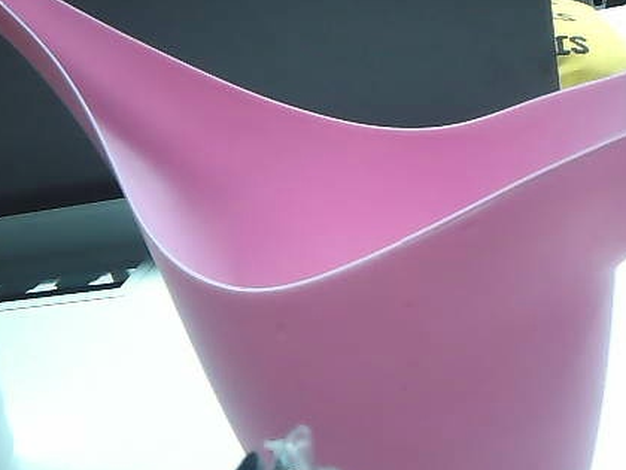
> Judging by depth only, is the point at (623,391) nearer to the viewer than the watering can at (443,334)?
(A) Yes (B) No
B
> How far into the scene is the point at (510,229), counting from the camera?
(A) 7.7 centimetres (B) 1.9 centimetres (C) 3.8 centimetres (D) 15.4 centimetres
D
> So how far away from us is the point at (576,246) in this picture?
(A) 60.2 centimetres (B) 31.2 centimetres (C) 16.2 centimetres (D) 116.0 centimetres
C
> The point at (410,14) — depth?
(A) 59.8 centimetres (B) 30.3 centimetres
A
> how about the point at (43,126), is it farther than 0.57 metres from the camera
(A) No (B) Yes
B
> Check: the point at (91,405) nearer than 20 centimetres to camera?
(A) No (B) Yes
A
